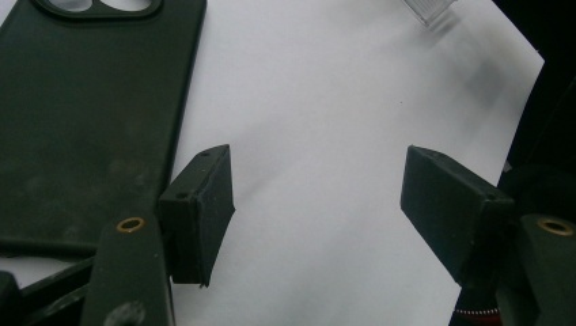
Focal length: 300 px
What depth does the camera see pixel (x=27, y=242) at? 0.100 m or so.
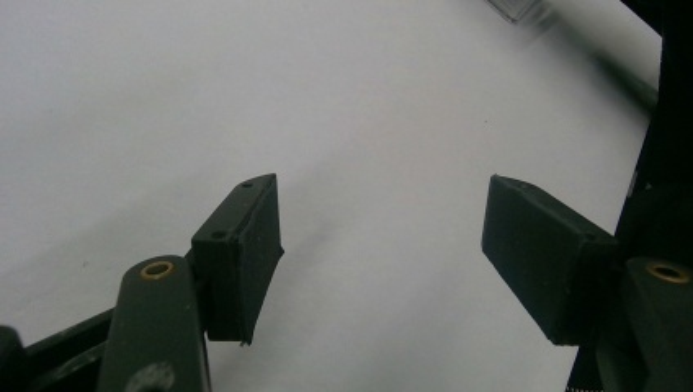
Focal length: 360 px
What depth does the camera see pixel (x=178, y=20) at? 0.185 m or so.
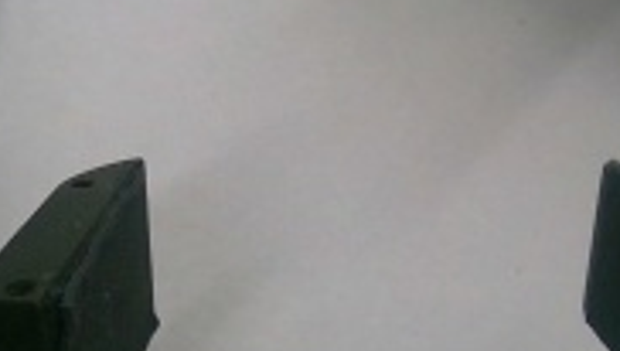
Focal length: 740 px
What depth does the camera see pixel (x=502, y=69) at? 0.238 m or so.
